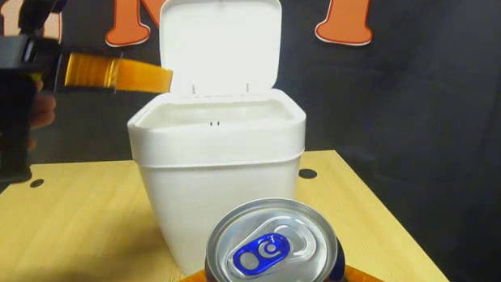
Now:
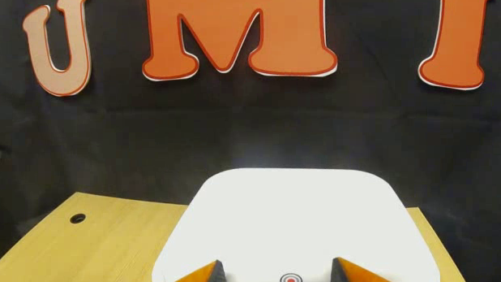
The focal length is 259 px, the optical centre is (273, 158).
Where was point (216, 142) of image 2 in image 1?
hidden
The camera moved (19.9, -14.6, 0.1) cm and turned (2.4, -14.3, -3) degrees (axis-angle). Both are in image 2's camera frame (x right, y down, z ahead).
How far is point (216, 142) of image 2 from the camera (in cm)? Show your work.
Same point in image 1: hidden, so can't triangulate
Estimated depth ≈ 52.3 cm
